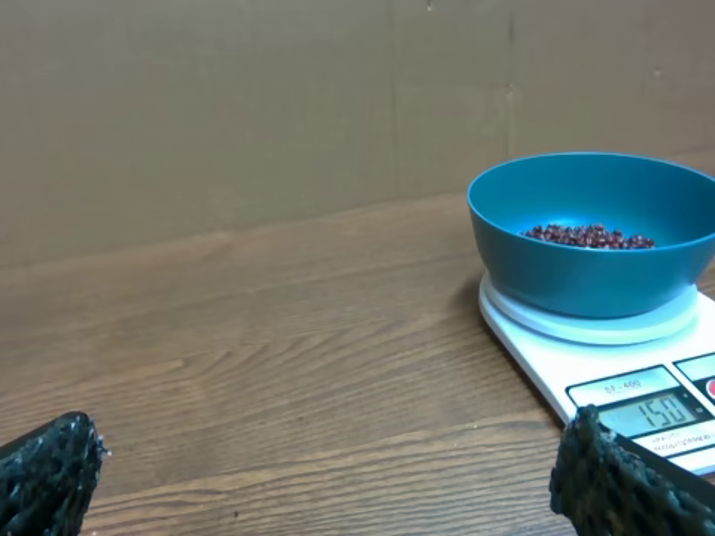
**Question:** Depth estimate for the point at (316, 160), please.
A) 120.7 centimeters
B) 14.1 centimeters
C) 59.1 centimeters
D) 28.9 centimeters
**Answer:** C

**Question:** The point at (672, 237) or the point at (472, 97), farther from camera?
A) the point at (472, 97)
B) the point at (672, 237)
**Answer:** A

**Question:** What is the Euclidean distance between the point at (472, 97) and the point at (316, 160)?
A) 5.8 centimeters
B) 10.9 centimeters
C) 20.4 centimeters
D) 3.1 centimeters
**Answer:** C

